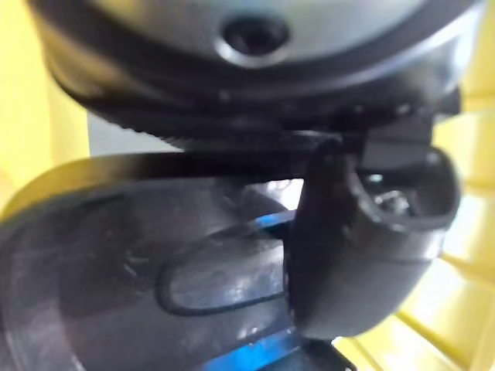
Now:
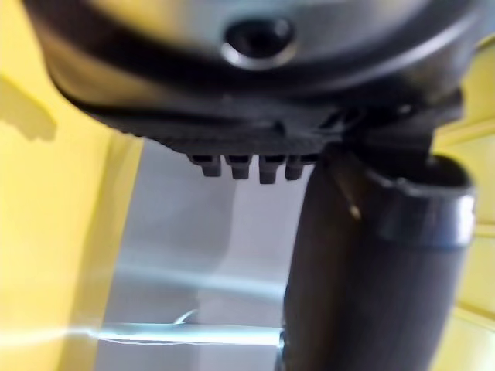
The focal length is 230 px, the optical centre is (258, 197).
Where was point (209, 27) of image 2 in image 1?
moved
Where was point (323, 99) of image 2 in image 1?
on the gripper
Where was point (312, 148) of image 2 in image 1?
on the gripper
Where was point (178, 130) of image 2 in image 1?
on the gripper
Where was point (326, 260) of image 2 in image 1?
on the gripper
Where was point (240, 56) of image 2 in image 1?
moved
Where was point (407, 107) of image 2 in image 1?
on the gripper
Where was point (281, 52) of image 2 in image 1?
moved
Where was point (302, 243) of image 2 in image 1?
on the gripper
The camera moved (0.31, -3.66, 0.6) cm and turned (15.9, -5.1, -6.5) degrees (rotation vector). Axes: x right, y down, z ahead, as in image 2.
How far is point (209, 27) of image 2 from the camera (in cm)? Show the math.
Same point in image 1: it moved, so can't triangulate
Depth by eye ≈ 4.1 cm
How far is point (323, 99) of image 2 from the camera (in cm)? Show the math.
Same point in image 1: it moves with the camera, so can't triangulate
Depth by eye ≈ 4.7 cm
